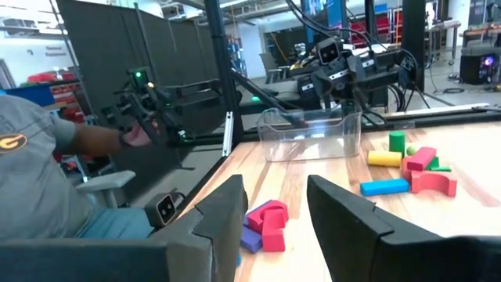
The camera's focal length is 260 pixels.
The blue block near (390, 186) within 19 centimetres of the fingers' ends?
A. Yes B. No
B. No

